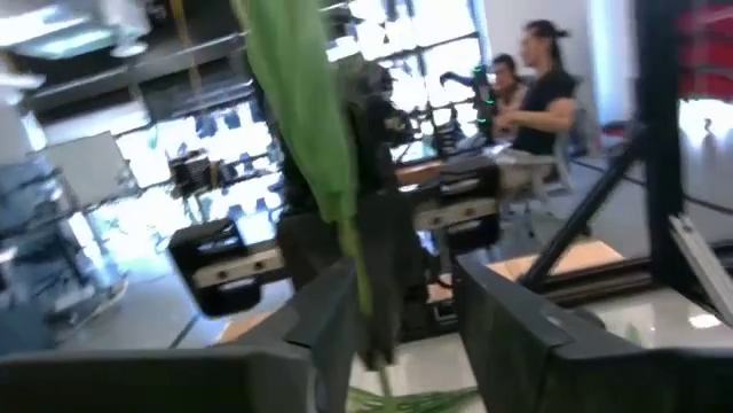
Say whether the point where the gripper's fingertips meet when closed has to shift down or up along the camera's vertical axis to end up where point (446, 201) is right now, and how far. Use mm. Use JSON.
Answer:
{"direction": "up", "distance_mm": 24}

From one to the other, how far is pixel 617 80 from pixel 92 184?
17.575 ft

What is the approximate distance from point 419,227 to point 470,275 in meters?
0.112

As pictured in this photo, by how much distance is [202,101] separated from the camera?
12.438ft

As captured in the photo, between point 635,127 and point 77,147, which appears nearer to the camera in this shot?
point 635,127

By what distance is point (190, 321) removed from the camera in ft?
9.213

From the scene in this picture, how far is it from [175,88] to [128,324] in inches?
90.63

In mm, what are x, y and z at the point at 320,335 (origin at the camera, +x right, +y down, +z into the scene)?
(-9, 21, 63)

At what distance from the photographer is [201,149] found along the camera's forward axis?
388.3cm

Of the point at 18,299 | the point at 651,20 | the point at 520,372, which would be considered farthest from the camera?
the point at 18,299

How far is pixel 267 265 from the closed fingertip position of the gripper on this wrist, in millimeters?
114

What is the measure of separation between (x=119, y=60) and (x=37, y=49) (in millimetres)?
709

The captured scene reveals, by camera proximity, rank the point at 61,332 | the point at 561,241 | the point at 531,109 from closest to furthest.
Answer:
the point at 561,241, the point at 531,109, the point at 61,332

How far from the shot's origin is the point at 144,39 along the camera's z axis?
3.647 metres

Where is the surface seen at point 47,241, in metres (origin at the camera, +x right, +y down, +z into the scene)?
(-2.920, 0.284, 3.318)

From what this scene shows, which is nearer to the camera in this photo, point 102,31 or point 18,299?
point 18,299

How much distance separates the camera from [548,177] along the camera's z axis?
7.116 feet

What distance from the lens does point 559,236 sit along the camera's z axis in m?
0.517

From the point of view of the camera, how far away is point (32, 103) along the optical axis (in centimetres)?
387.0

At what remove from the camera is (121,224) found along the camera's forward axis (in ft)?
13.301

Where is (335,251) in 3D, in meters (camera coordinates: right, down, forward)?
(-0.017, 0.020, 0.180)

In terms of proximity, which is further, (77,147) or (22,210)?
(77,147)

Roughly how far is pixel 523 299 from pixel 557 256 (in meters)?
0.500

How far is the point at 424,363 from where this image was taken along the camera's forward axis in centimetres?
49.8

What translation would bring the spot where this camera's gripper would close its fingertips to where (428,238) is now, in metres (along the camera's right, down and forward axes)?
(0.022, -0.004, 0.097)

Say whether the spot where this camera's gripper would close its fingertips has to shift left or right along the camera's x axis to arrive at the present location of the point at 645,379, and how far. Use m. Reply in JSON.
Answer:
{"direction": "right", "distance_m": 0.020}

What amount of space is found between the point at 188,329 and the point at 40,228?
172.9 centimetres
